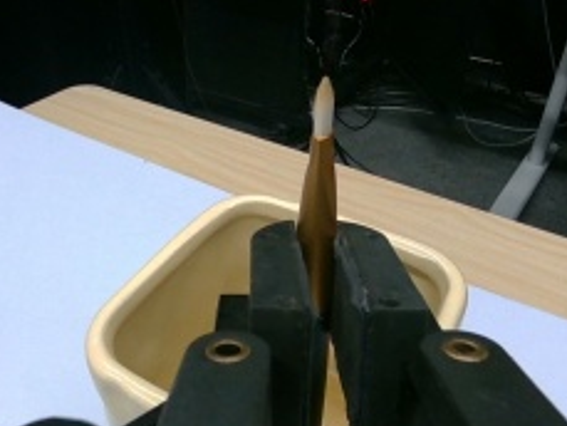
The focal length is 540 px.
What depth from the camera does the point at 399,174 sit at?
156.1cm

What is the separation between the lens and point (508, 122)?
5.930 feet

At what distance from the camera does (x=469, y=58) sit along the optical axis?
6.031ft

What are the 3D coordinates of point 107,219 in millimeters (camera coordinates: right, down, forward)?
(-114, 4, 345)

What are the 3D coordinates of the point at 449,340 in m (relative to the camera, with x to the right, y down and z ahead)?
(0.022, 0.017, 0.073)

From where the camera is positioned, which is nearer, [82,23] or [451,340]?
[451,340]

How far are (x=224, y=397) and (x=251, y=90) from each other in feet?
5.229

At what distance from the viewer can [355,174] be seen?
1.399ft

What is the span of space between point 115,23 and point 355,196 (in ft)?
3.884

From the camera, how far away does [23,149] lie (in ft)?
1.365

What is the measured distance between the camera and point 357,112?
6.130 ft

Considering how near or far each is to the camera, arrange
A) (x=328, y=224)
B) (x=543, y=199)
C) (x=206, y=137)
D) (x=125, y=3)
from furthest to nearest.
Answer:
(x=543, y=199), (x=125, y=3), (x=206, y=137), (x=328, y=224)

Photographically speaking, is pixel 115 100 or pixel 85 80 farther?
pixel 85 80

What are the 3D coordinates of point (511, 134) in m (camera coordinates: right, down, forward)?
(0.722, -0.247, 1.738)

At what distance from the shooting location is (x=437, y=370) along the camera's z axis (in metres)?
0.067

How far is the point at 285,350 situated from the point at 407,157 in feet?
5.289

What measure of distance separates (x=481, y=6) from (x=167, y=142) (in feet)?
5.144

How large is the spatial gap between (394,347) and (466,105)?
1979mm

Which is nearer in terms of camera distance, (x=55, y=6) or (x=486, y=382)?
(x=486, y=382)

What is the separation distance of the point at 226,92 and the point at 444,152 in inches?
26.93

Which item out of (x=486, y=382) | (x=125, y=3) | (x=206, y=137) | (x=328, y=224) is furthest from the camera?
(x=125, y=3)

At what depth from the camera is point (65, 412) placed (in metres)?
0.233

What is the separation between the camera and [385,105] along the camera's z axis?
1.914 metres
